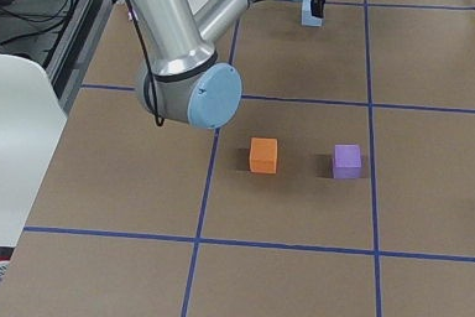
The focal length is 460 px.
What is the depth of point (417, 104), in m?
1.234
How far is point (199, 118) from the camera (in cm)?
76.1
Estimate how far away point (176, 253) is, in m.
1.003
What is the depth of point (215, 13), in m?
0.980
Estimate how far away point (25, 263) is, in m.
0.990
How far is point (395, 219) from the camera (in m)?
1.046
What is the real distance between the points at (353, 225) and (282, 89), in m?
0.421
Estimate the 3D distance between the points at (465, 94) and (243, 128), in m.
0.615
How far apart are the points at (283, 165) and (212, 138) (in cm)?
20.1
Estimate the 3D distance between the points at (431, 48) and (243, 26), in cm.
56.9
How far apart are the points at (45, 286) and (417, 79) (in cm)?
103.9
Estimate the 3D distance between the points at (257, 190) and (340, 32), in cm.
57.2
